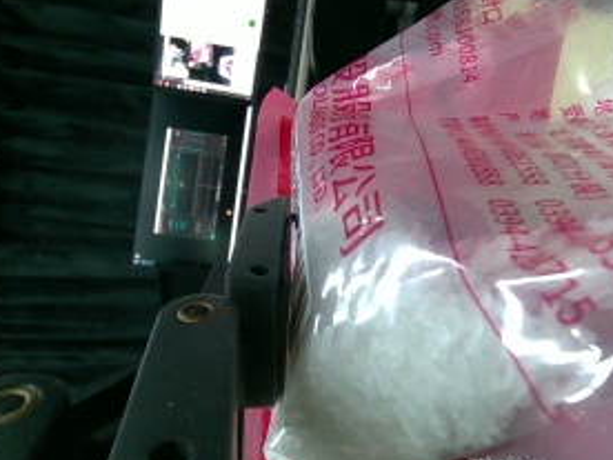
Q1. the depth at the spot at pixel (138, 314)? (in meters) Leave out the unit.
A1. 2.11

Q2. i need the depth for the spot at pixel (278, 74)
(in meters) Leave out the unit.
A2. 1.76

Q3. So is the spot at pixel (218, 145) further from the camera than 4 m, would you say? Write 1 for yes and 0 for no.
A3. 0

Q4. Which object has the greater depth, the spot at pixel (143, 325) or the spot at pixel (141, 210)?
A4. spot at pixel (143, 325)

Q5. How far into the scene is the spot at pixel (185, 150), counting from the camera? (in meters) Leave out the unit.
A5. 1.71

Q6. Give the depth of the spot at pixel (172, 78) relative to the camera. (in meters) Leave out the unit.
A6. 1.79

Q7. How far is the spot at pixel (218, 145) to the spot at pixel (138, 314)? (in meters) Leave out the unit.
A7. 0.88

